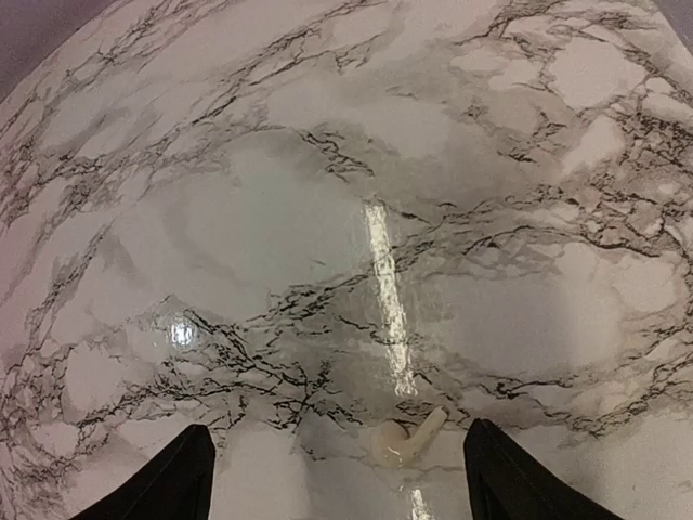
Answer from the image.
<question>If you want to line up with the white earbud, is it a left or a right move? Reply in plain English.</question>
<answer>Hmm, right.</answer>
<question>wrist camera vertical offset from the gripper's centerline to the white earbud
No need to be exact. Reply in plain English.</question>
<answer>Approximately 4 cm down.</answer>
